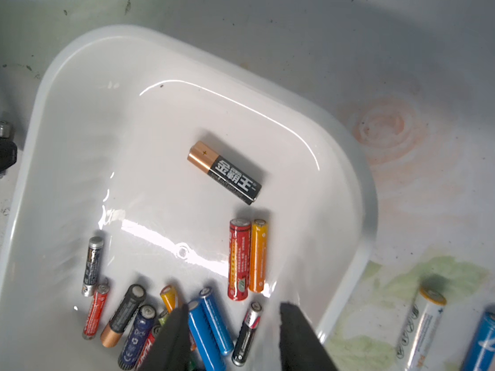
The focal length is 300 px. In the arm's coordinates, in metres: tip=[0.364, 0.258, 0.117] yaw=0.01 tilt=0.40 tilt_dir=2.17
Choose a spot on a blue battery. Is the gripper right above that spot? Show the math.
Blue battery: at (198, 323)
Going straight down, the gripper lands at: (263, 206)
Error right in the picture ≈ -0.043 m
Error up in the picture ≈ -0.080 m
Picture right, in the arm's axes = (cos(yaw), sin(yaw)) = (cos(0.01), sin(0.01)) = (1.000, 0.010)
Picture up, in the arm's axes = (-sin(yaw), cos(yaw)) = (-0.010, 1.000)
Move = error right × picture right + error up × picture up = -0.043 × (1.000, 0.010) + (-0.080) × (-0.010, 1.000) = (-0.042, -0.080) m
New position = tip + move = (0.364, 0.258) + (-0.042, -0.080) = (0.322, 0.178) m
Distance to move = √((-0.042)² + (-0.080)²) = 0.090 m
Lined up (within 0.02 m)? 0.090 ≥ 0.02, so no
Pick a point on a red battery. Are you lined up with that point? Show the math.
Red battery: at (239, 225)
Going straight down, the gripper lands at: (263, 206)
Error right in the picture ≈ -0.014 m
Error up in the picture ≈ -0.010 m
Picture right, in the arm's axes = (cos(yaw), sin(yaw)) = (cos(0.01), sin(0.01)) = (1.000, 0.010)
Picture up, in the arm's axes = (-sin(yaw), cos(yaw)) = (-0.010, 1.000)
Move = error right × picture right + error up × picture up = -0.014 × (1.000, 0.010) + (-0.010) × (-0.010, 1.000) = (-0.014, -0.010) m
New position = tip + move = (0.364, 0.258) + (-0.014, -0.010) = (0.350, 0.248) m
Distance to move = √((-0.014)² + (-0.010)²) = 0.017 m
Lined up (within 0.02 m)? 0.017 < 0.02, so yes
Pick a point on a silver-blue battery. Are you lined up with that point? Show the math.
Silver-blue battery: at (206, 294)
Going straight down, the gripper lands at: (263, 206)
Error right in the picture ≈ -0.038 m
Error up in the picture ≈ -0.061 m
Picture right, in the arm's axes = (cos(yaw), sin(yaw)) = (cos(0.01), sin(0.01)) = (1.000, 0.010)
Picture up, in the arm's axes = (-sin(yaw), cos(yaw)) = (-0.010, 1.000)
Move = error right × picture right + error up × picture up = -0.038 × (1.000, 0.010) + (-0.061) × (-0.010, 1.000) = (-0.037, -0.061) m
New position = tip + move = (0.364, 0.258) + (-0.037, -0.061) = (0.327, 0.197) m
Distance to move = √((-0.037)² + (-0.061)²) = 0.071 m
Lined up (within 0.02 m)? 0.071 ≥ 0.02, so no
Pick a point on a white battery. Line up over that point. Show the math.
White battery: at (428, 305)
Going straight down, the gripper lands at: (263, 206)
Error right in the picture ≈ 0.097 m
Error up in the picture ≈ -0.045 m
Picture right, in the arm's axes = (cos(yaw), sin(yaw)) = (cos(0.01), sin(0.01)) = (1.000, 0.010)
Picture up, in the arm's axes = (-sin(yaw), cos(yaw)) = (-0.010, 1.000)
Move = error right × picture right + error up × picture up = 0.097 × (1.000, 0.010) + (-0.045) × (-0.010, 1.000) = (0.097, -0.044) m
New position = tip + move = (0.364, 0.258) + (0.097, -0.044) = (0.461, 0.214) m
Distance to move = √(0.097² + (-0.044)²) = 0.107 m
Lined up before the move (within 0.02 m)? 0.107 ≥ 0.02, so no
